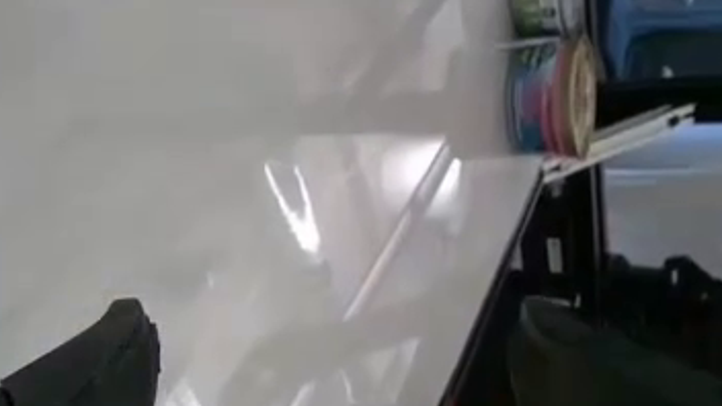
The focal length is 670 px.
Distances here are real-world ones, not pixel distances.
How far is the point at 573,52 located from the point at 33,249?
1.336 feet

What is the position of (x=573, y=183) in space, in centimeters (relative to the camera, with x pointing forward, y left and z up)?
(72.4, -21.6, 2.0)

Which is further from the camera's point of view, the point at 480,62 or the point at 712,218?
the point at 712,218

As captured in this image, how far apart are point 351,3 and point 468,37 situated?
152mm

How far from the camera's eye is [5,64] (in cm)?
13.4

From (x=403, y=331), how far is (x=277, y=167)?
0.138m

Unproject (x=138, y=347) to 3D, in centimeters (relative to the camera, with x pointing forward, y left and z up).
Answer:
(8.7, 3.1, -2.0)

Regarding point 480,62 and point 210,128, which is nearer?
point 210,128

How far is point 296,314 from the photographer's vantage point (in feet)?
0.796

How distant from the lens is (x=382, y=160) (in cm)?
30.5

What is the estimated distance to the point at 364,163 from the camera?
0.290 meters

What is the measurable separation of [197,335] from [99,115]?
0.237 ft

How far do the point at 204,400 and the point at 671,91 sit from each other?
0.568 metres

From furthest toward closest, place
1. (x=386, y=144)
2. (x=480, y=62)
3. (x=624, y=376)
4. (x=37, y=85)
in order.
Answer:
(x=480, y=62) > (x=386, y=144) > (x=37, y=85) > (x=624, y=376)

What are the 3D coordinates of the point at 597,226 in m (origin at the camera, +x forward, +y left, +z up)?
(0.750, -0.249, -0.026)

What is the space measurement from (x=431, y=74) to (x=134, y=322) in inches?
11.27

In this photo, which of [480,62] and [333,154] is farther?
[480,62]

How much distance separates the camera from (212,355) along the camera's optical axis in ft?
0.654

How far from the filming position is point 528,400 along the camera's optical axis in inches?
3.98

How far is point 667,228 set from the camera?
265.0 cm

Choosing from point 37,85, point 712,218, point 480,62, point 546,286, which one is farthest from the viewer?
point 712,218

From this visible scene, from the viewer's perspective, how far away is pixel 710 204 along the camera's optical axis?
2.618 meters

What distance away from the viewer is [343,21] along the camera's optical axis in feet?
0.883
